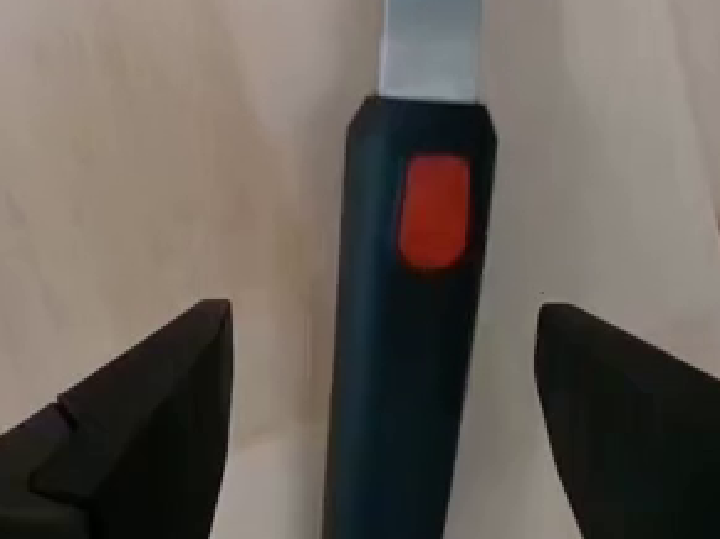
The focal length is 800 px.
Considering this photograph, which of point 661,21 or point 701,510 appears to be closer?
point 701,510

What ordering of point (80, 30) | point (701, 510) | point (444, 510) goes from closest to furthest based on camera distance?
point (701, 510)
point (80, 30)
point (444, 510)

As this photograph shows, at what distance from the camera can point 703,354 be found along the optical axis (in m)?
0.194

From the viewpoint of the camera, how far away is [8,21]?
0.132 metres

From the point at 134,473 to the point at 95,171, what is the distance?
0.285 ft

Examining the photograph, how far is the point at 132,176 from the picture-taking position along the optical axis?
0.472 feet

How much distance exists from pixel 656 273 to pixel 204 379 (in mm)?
128

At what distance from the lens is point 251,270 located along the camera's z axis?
15.5cm

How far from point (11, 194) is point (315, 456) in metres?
0.079

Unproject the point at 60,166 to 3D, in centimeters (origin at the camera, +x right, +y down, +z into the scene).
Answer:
(-5.4, -1.8, 14.0)

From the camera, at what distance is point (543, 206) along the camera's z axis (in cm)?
17.2

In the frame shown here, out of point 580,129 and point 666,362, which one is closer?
point 666,362

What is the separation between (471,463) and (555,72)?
86mm

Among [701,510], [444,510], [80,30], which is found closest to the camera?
[701,510]

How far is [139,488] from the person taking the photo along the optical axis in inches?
2.69

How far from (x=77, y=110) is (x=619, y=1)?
112mm

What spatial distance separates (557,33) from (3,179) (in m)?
0.112

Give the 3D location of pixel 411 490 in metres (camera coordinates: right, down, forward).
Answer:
(0.009, 0.041, 0.152)

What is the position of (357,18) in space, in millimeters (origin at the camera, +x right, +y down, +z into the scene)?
(-1, -48, 151)

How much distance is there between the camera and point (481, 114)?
13.8cm

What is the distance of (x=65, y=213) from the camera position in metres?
0.142

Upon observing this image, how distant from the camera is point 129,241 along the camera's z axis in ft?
0.480

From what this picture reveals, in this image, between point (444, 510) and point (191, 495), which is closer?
point (191, 495)
